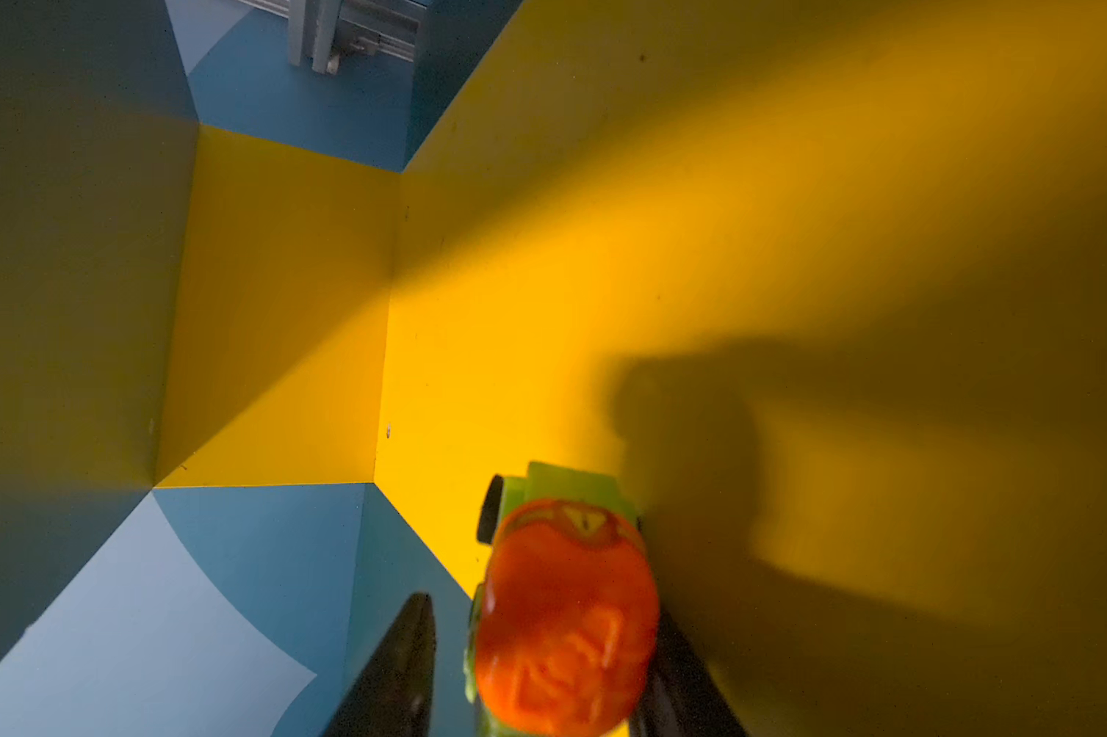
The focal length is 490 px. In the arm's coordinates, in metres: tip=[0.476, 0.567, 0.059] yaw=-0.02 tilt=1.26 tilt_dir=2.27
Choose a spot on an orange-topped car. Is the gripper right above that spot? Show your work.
Orange-topped car: at (563, 637)
Going straight down, the gripper lands at: (617, 605)
Error right in the image ≈ 0.029 m (measured parallel to the ground, though from here the point appears left of the landing spot)
Error up in the image ≈ 0.003 m
Image right, in the arm's axes = (cos(yaw), sin(yaw)) = (cos(-0.02), sin(-0.02)) = (1.000, -0.020)
Image up, in the arm's axes = (-sin(yaw), cos(yaw)) = (0.020, 1.000)
Move = error right × image right + error up × image up = 0.029 × (1.000, -0.020) + 0.003 × (0.020, 1.000) = (0.029, 0.002) m
New position = tip + move = (0.476, 0.567) + (0.029, 0.002) = (0.505, 0.569) m
Distance to move = √(0.029² + 0.002²) = 0.029 m
Lined up (within 0.02 m)? 0.029 ≥ 0.02, so no
